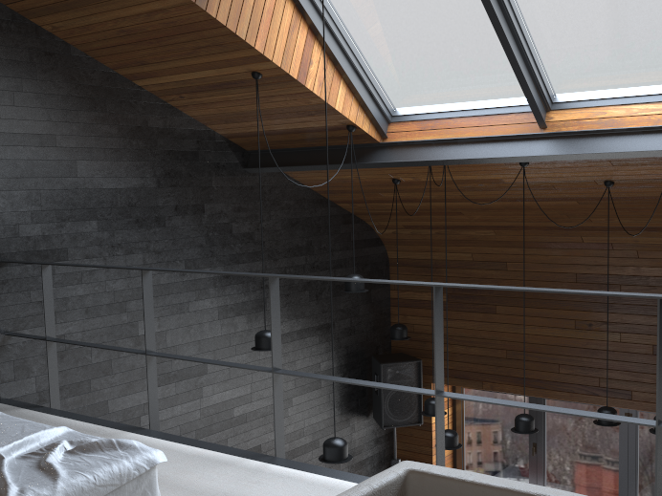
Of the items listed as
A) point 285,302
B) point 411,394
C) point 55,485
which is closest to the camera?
point 55,485

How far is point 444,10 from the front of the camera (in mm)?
5540

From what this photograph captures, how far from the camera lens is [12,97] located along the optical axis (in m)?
5.60

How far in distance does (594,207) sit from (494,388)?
2.41m

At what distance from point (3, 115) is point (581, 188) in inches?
166

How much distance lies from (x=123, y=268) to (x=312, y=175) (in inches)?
124

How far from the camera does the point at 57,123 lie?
5.87m

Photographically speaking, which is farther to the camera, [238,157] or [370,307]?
[370,307]

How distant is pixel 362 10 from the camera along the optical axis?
5831mm

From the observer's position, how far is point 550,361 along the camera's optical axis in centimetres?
815

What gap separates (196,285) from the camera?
693 centimetres

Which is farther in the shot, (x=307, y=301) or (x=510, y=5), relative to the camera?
(x=307, y=301)

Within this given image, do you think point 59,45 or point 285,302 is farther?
point 285,302

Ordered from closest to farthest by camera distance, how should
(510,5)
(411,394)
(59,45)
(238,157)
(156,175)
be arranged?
(510,5) < (59,45) < (156,175) < (238,157) < (411,394)

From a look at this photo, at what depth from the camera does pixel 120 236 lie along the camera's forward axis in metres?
6.30

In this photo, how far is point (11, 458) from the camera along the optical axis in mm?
2255

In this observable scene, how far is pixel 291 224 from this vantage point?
7867 millimetres

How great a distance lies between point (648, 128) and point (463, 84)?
1339 mm

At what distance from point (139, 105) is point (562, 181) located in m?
3.28

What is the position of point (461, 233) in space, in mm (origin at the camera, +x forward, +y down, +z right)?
(8369, -141, 1292)

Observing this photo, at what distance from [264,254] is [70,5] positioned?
2903 millimetres

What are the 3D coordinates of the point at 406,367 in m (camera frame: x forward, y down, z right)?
(8.57, 1.22, 0.76)

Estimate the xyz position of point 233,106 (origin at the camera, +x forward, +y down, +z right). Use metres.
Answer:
(6.44, -1.06, -0.73)
